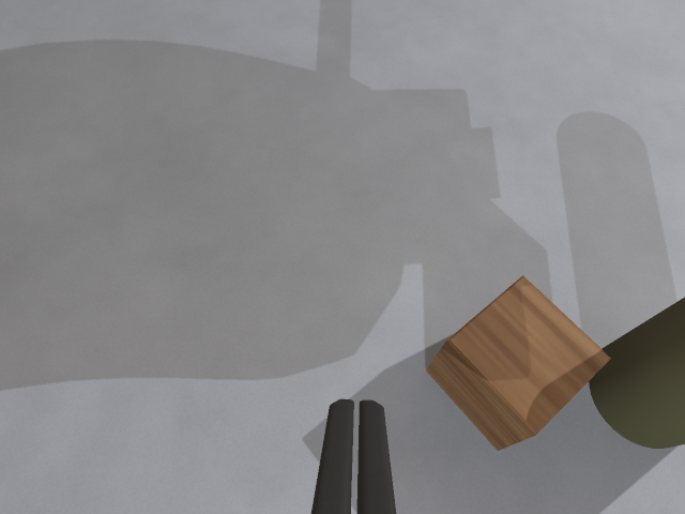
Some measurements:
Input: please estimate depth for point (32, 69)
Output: 25.4 cm
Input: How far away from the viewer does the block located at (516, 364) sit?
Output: 15.5 cm
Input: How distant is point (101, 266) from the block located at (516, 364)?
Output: 16.2 cm
